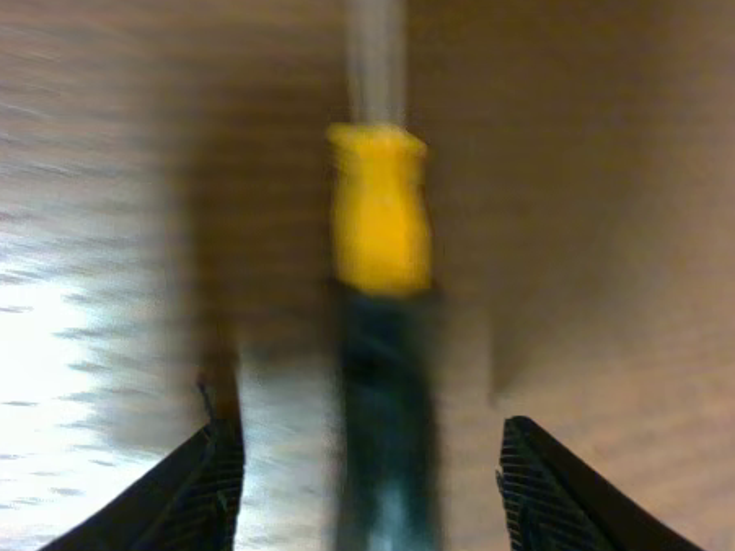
Which object lies further away from the lens, the spot at (x=458, y=43) or the spot at (x=471, y=390)? the spot at (x=471, y=390)
what is distance of the spot at (x=198, y=155) to the camera 8.1 cm
Compare the spot at (x=39, y=46) with the spot at (x=106, y=475): which one is closer to the camera? the spot at (x=39, y=46)
